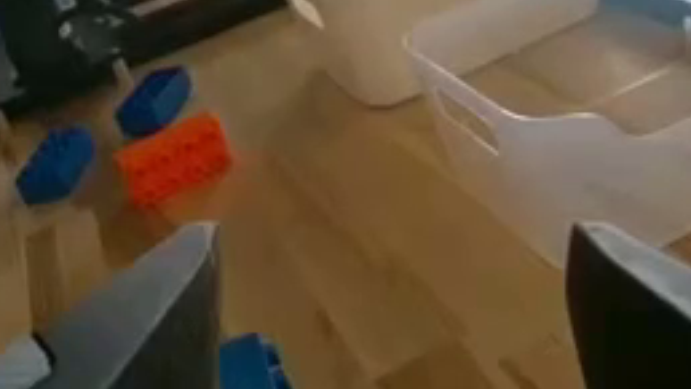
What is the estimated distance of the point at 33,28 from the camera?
0.68 metres

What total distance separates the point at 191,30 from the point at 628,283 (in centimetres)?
70.0

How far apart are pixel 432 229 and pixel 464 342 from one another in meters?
0.08

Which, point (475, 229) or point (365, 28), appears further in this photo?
point (365, 28)

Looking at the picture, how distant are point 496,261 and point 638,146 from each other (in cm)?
8.9

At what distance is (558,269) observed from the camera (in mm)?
378

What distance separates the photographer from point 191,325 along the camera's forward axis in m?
0.09

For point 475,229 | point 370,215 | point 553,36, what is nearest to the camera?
point 475,229

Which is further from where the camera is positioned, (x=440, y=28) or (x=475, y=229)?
(x=440, y=28)

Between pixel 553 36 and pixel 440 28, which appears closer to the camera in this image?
pixel 440 28

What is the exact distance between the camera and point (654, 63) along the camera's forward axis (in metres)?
0.50

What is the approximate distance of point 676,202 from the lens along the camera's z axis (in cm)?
35.8

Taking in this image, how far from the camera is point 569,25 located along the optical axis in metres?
0.57

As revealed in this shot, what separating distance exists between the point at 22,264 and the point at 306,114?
19.8 cm

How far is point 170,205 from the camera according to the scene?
517 millimetres

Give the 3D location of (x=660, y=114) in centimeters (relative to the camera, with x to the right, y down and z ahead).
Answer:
(16.3, -4.2, 45.3)

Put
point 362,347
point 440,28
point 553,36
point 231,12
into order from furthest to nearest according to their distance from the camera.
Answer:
point 231,12, point 553,36, point 440,28, point 362,347

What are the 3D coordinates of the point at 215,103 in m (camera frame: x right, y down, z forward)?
(-0.095, -0.067, 0.627)

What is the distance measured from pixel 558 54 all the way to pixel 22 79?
425 millimetres

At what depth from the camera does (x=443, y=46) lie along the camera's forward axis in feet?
1.76

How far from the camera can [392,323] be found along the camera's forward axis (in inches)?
14.90

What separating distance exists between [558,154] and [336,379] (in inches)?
4.98

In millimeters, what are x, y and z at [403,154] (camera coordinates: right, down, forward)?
(32, -24, 492)
